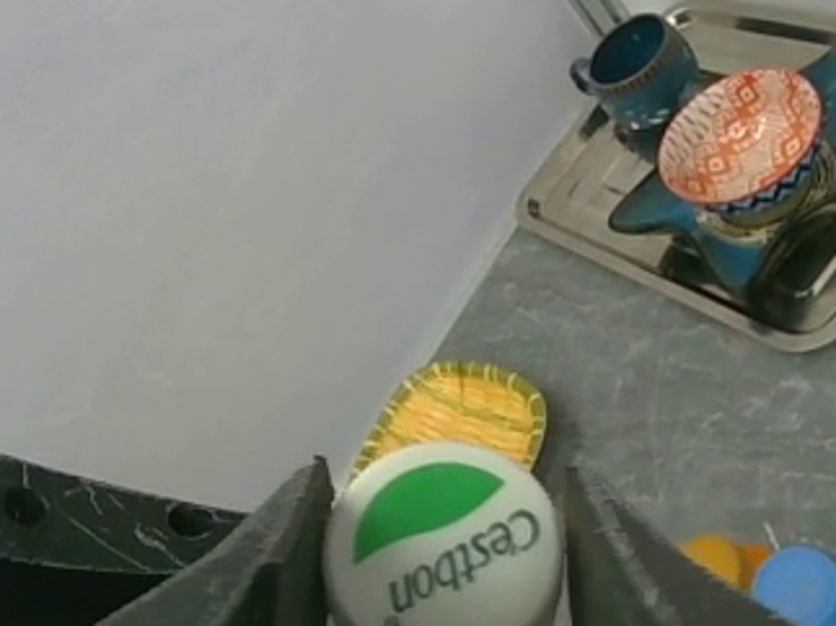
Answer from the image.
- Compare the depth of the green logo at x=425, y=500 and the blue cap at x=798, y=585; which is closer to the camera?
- the green logo
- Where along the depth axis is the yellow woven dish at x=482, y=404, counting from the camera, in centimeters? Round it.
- approx. 78 centimeters
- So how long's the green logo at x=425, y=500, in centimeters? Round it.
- approx. 2 centimeters
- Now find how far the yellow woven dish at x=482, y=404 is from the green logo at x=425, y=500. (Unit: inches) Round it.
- approx. 26 inches
